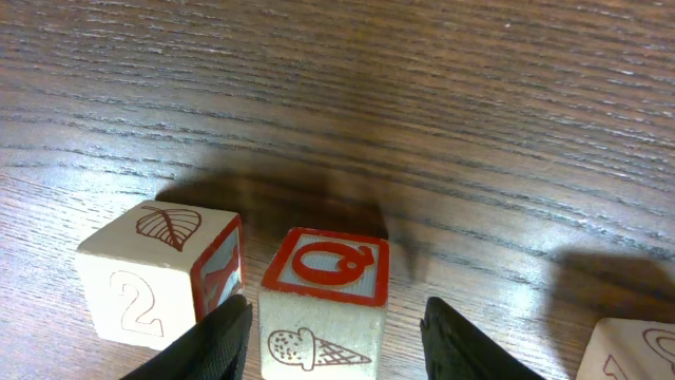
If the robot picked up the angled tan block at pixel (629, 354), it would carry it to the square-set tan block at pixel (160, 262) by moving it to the left in the frame.
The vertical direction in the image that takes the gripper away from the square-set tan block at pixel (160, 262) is down.
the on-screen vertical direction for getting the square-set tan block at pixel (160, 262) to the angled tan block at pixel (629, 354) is down
